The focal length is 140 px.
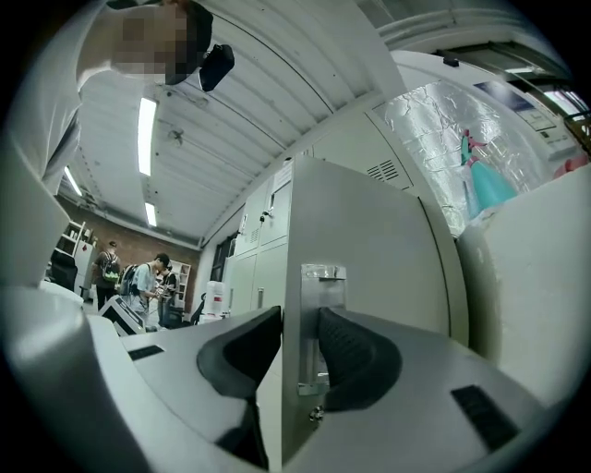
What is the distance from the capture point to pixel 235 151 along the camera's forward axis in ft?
5.73

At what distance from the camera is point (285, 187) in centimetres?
62.2

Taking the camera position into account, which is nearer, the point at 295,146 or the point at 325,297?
the point at 325,297

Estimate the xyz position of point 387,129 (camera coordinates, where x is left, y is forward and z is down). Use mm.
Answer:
(-279, 319, -328)

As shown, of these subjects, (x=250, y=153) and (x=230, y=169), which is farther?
(x=230, y=169)

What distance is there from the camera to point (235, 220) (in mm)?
3024

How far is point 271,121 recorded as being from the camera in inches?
55.21

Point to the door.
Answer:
(369, 241)

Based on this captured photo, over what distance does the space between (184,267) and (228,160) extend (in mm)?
4324

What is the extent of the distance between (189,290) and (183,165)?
4.19m

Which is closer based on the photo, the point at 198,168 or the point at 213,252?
the point at 198,168

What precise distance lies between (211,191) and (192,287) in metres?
3.71

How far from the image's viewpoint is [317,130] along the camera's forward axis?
4.675ft

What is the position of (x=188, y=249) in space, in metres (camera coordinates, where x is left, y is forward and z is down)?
(3.959, 4.403, 0.476)

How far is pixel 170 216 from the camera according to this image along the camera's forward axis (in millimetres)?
3238

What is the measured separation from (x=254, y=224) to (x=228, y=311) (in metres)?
0.50

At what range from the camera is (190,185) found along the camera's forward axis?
7.465 ft

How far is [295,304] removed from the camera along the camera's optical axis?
4.34 inches
